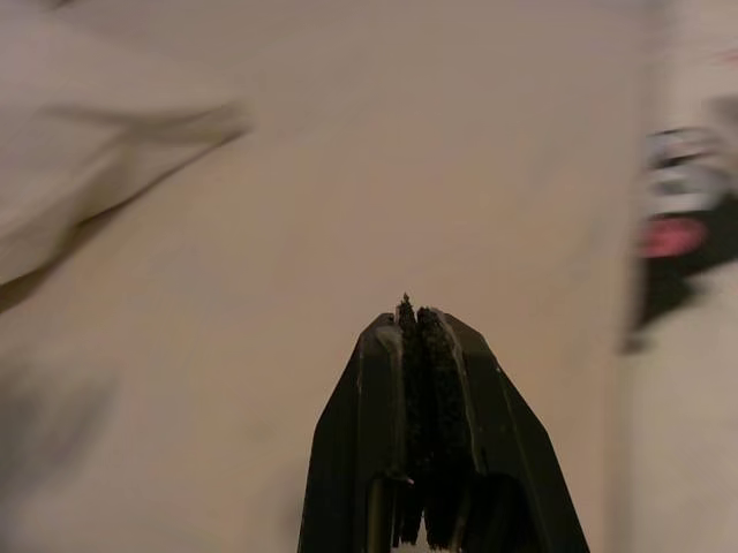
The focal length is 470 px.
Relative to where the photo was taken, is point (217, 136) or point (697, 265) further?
point (217, 136)

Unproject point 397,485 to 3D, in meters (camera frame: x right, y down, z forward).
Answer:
(0.004, 0.030, 0.065)

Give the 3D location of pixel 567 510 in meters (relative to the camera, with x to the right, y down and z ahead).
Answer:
(0.027, 0.032, 0.063)

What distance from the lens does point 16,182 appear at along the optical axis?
1.253ft

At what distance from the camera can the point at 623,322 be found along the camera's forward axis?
36.5 cm

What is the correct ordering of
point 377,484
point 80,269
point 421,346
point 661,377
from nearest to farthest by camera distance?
point 377,484, point 421,346, point 661,377, point 80,269

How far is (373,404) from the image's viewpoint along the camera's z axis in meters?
0.07

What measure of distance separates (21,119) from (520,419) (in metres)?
0.46

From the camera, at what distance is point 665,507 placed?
0.27 m

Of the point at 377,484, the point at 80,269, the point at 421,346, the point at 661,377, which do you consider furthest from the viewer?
the point at 80,269

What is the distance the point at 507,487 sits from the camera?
6.5cm

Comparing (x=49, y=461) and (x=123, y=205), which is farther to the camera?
(x=123, y=205)

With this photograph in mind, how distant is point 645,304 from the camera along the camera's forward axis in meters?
0.36

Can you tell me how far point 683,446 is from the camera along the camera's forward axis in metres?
0.29

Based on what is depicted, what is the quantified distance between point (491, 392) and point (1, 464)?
39.1 centimetres

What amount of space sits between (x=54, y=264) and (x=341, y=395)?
1.487ft

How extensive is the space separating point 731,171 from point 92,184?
22.54 inches

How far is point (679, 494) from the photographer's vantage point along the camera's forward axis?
0.900ft

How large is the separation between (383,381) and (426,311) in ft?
0.08

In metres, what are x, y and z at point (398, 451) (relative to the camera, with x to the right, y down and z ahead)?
(0.004, 0.026, 0.066)

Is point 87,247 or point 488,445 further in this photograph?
point 87,247

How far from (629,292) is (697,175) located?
13.9 cm

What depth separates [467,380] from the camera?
0.08m
